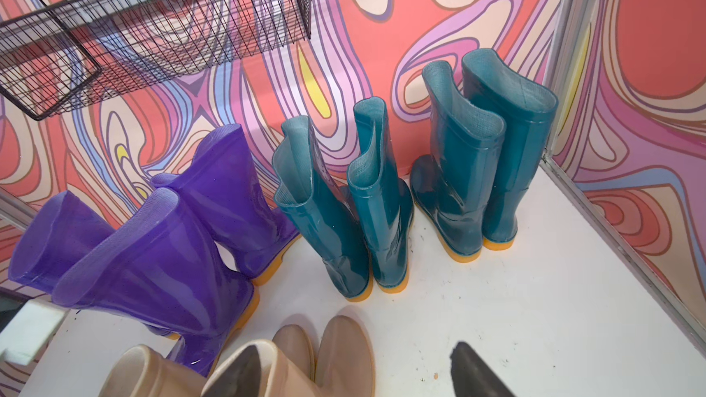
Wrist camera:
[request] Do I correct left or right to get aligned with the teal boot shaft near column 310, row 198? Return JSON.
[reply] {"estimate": "left"}
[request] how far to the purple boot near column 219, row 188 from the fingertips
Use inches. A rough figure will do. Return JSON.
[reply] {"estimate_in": 16}
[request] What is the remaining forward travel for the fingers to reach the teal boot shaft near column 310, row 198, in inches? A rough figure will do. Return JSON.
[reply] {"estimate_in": 8}
